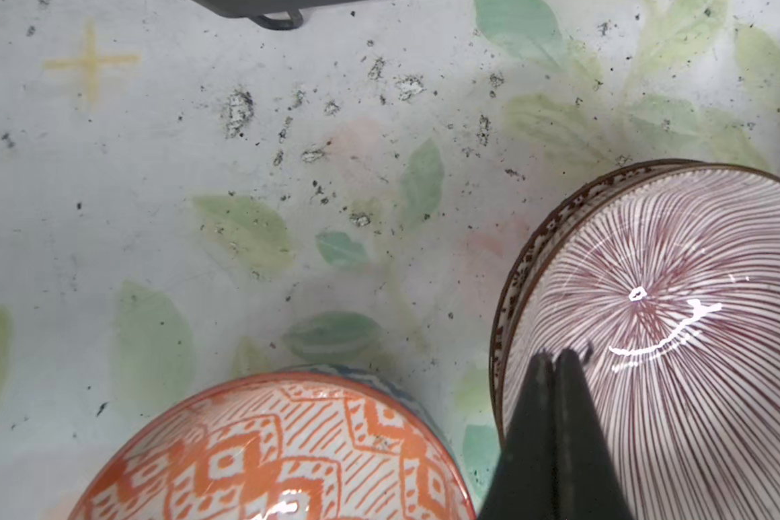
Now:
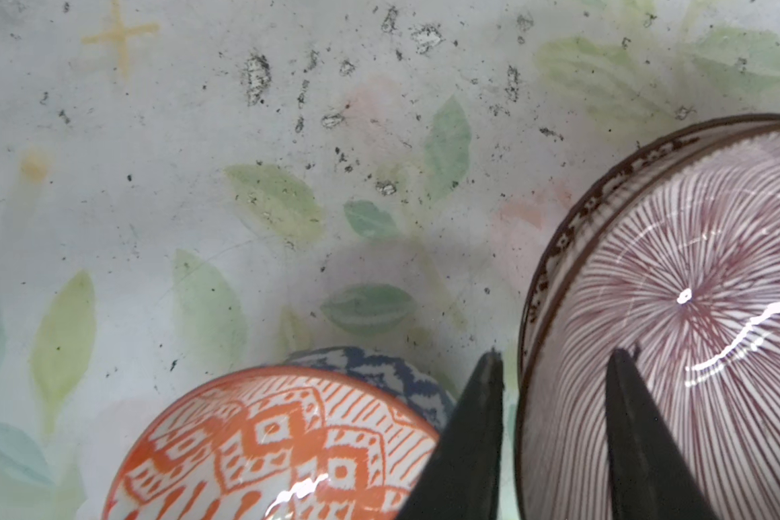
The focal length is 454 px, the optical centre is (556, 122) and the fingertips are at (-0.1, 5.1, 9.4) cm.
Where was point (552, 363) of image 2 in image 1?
[524, 342]
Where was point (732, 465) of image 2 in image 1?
[657, 433]
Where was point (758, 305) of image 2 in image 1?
[692, 310]
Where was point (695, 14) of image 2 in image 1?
[632, 83]
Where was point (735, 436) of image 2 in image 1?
[663, 411]
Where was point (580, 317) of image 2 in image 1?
[551, 296]
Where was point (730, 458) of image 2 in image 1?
[656, 428]
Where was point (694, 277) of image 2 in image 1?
[645, 280]
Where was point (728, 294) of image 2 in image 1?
[671, 298]
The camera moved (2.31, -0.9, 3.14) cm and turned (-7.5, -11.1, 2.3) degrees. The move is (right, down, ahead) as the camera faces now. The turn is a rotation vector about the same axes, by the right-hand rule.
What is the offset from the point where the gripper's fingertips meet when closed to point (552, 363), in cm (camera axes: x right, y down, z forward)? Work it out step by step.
In image 1: (524, 342)
Lens distortion: small
Without the rotation = (524, 342) rotated by (7.5, 11.1, -2.3) degrees = (619, 273)
Disparity in y = 273 - 363 = -90 px
Pixels from centre = 273 - 122 = 151 px
Depth = (focal length × move down - pixels from centre × move ahead) / disparity = (454 × (-0.9) - 151 × 3.14) / (-90) = (-408.6 - 474.14) / (-90) = -882.74 / (-90) = 9.8 cm
Right of the camera ≈ -0.1 cm
Down from the camera ≈ 4.9 cm
Offset = (right, down, depth) - fingertips = (-0.1, 4.9, 9.8) - (-0.1, 5.1, 9.4) = (0.0, -0.2, 0.4) cm
Between the fingers? yes
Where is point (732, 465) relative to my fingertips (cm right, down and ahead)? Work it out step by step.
In image 1: (657, 433)
Lens distortion: small
Without the rotation = (657, 433) rotated by (7.5, 11.1, -2.3) degrees = (754, 363)
Disparity in y = 363 - 465 = -102 px
Pixels from centre = 363 - 122 = 241 px
Depth = (focal length × move down - pixels from centre × move ahead) / disparity = (454 × (-0.9) - 241 × 3.14) / (-102) = (-408.6 - 756.74) / (-102) = -1165.34 / (-102) = 11.4 cm
Right of the camera ≈ 4.5 cm
Down from the camera ≈ 8.1 cm
Offset = (right, down, depth) - fingertips = (4.5, 8.1, 11.4) - (-0.1, 5.1, 9.4) = (4.6, 3.0, 2.0) cm
Between the fingers? no
